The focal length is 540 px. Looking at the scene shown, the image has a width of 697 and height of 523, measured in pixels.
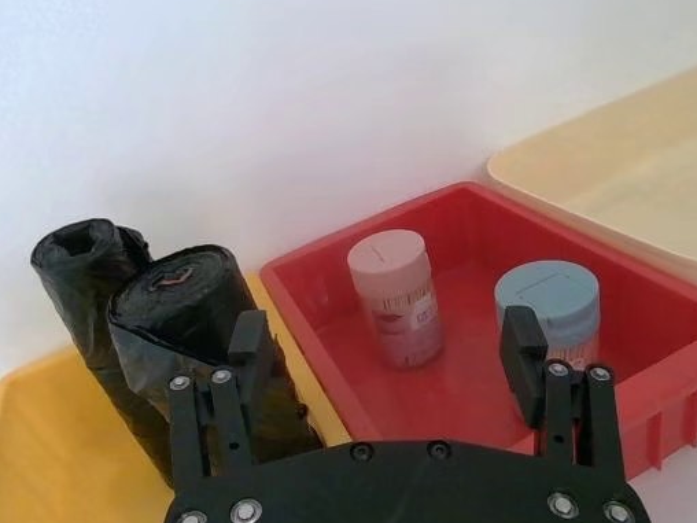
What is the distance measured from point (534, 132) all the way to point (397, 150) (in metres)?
0.147

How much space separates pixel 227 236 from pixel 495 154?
24.5 cm

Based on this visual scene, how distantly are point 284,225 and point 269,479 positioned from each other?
0.995 ft

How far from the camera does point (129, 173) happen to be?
1.129 feet

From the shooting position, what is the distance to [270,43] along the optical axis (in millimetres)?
360

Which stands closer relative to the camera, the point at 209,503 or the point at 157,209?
the point at 209,503

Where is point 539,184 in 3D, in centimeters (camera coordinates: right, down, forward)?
(17.8, -7.1, 49.6)

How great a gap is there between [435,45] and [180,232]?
0.237 meters

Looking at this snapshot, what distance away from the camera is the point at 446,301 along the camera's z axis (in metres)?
0.426

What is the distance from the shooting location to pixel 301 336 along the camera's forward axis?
1.019 ft

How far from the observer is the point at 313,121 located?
39.0 centimetres

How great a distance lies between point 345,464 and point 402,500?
0.048 feet

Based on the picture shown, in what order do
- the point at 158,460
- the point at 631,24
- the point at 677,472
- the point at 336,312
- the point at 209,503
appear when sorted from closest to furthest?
the point at 209,503, the point at 677,472, the point at 158,460, the point at 336,312, the point at 631,24

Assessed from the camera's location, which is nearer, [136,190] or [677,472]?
[677,472]

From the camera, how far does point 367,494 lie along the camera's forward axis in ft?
0.340

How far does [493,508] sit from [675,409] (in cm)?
19.0

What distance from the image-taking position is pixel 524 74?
1.518ft

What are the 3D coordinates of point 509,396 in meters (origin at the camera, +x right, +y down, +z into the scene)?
(0.101, 0.084, 0.332)

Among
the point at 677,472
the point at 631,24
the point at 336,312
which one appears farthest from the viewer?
the point at 631,24

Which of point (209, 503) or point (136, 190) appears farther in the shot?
point (136, 190)

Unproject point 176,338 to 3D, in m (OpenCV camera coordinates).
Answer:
(-0.058, 0.026, 0.182)

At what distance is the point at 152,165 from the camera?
1.145 feet

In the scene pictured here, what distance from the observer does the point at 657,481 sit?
0.259 metres
